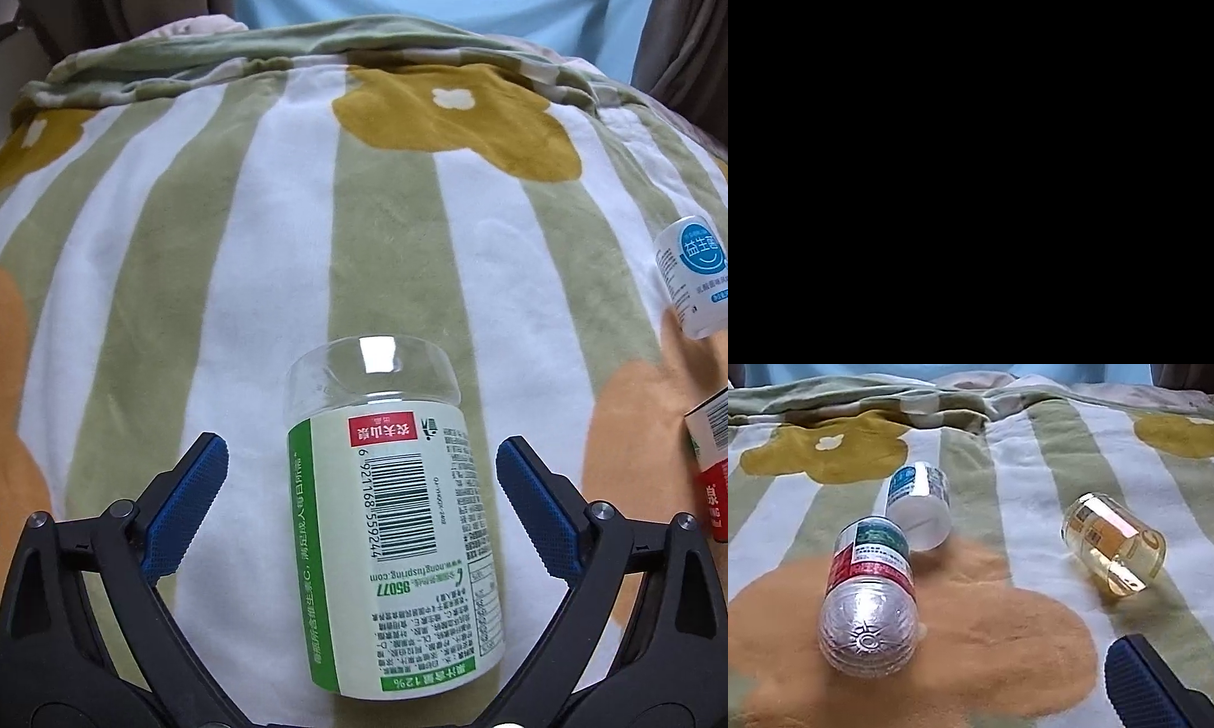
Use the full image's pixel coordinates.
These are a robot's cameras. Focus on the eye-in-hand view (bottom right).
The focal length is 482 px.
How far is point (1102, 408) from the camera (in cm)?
68.8
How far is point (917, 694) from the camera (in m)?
0.275
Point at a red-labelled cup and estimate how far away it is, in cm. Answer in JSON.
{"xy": [868, 602], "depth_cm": 29.0}
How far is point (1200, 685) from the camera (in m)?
0.239
